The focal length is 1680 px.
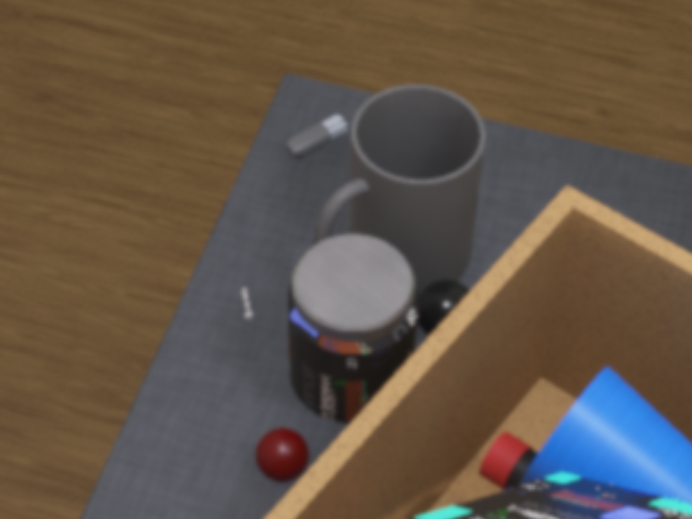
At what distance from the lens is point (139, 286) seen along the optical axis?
85.04 inches

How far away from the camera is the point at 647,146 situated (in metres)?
2.323

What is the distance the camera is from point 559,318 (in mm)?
1003

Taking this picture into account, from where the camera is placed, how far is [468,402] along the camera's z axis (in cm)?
95.0

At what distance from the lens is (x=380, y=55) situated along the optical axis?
7.953ft

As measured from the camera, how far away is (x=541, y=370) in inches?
41.26

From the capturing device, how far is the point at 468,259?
1.106 meters
